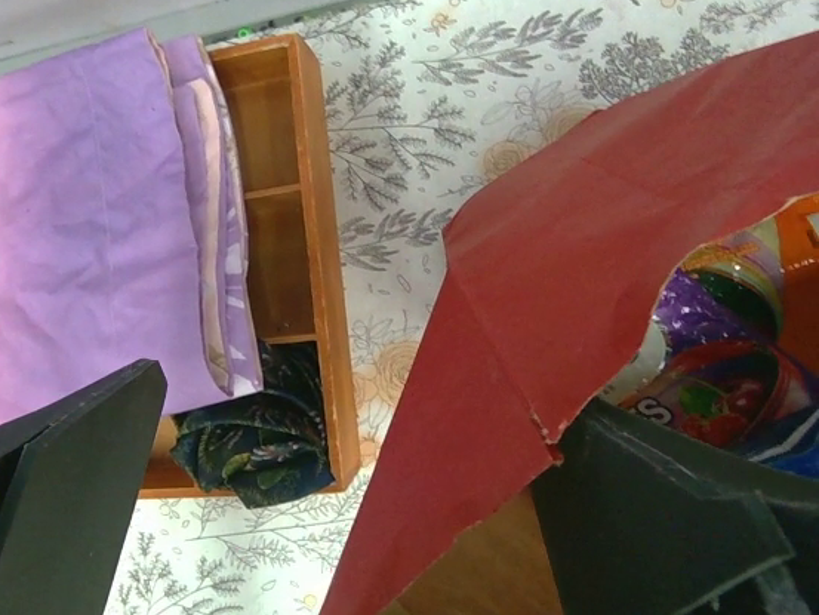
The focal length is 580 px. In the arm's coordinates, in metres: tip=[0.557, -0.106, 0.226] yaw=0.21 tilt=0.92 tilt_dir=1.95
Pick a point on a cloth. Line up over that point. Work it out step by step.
Cloth: at (19, 260)
Where the gripper would land: (415, 334)
Offset right in the image ≈ -0.210 m
Offset up in the image ≈ 0.044 m
Image right, in the arm's axes = (cos(yaw), sin(yaw)) = (cos(0.21), sin(0.21)) = (0.978, 0.208)
Image up, in the arm's axes = (-sin(yaw), cos(yaw)) = (-0.208, 0.978)
Move = offset right × image right + offset up × image up = -0.210 × (0.978, 0.208) + 0.044 × (-0.208, 0.978) = (-0.215, -0.001) m
Goal = tip + move = (0.557, -0.106) + (-0.215, -0.001) = (0.342, -0.107) m
Length of the move = √((-0.215)² + (-0.001)²) = 0.215 m
Lined up before moving (within 0.02 m)? 0.215 ≥ 0.02, so no
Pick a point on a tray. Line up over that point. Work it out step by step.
Tray: at (316, 200)
Where the gripper would land: (415, 334)
Offset right in the image ≈ -0.051 m
Offset up in the image ≈ 0.077 m
Image right, in the arm's axes = (cos(yaw), sin(yaw)) = (cos(0.21), sin(0.21)) = (0.978, 0.208)
Image up, in the arm's axes = (-sin(yaw), cos(yaw)) = (-0.208, 0.978)
Move = offset right × image right + offset up × image up = -0.051 × (0.978, 0.208) + 0.077 × (-0.208, 0.978) = (-0.066, 0.065) m
Goal = tip + move = (0.557, -0.106) + (-0.066, 0.065) = (0.491, -0.041) m
Length of the move = √((-0.066)² + 0.065²) = 0.093 m
Lined up before moving (within 0.02 m)? 0.093 ≥ 0.02, so no
